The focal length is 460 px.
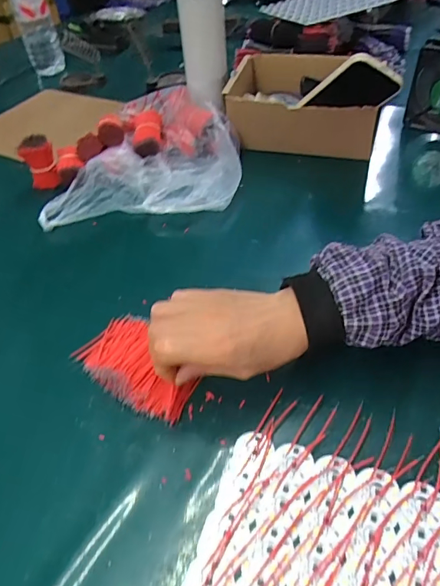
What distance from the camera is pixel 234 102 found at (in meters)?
0.624

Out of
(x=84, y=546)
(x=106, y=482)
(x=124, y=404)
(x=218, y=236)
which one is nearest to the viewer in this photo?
(x=84, y=546)

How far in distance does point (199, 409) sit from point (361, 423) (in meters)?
0.133

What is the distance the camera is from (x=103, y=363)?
0.407m

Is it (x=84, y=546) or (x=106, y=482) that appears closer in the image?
(x=84, y=546)

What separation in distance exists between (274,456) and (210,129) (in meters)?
0.451

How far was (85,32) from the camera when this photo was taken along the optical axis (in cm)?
97.8

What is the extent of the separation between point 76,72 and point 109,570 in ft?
2.878

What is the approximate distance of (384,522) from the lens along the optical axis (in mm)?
316

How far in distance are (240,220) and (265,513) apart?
0.344 meters

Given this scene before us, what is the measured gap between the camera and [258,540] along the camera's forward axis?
12.26 inches

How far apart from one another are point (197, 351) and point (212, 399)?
67 mm

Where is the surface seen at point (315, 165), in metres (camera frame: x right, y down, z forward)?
(0.138, -0.184, 0.649)

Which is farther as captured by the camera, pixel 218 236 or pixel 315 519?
pixel 218 236

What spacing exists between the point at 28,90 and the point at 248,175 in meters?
0.586

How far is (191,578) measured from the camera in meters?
0.300

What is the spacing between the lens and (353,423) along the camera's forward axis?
0.365m

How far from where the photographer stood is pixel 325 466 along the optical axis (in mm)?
346

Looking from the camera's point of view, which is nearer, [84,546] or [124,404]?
[84,546]

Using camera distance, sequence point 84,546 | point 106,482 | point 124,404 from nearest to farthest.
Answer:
point 84,546, point 106,482, point 124,404

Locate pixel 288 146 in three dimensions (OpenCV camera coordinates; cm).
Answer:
(10.1, -21.7, 66.6)

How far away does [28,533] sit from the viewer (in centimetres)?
32.9

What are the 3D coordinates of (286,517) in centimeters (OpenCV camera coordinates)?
(4.7, 15.6, 32.2)
